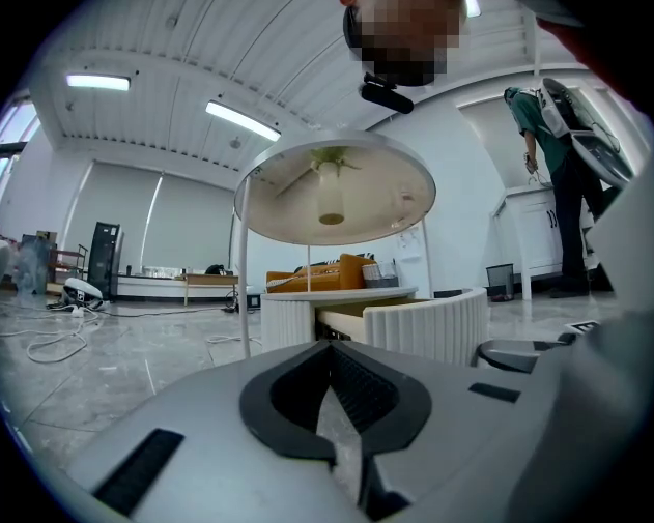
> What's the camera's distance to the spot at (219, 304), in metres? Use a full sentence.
In this image, the depth of the spot at (219, 304) is roughly 2.195 metres.
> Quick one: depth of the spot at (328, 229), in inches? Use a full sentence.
In camera coordinates, the spot at (328, 229) has a depth of 21.7 inches.
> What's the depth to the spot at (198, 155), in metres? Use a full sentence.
The distance between the lens and the spot at (198, 155) is 2.304 metres.
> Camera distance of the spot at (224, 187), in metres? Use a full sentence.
Measured from the camera, the spot at (224, 187) is 2.945 metres away.
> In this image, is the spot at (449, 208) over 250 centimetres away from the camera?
nope
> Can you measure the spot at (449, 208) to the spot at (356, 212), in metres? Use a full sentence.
The segment joining the spot at (449, 208) and the spot at (356, 212) has a length of 1.611 metres.
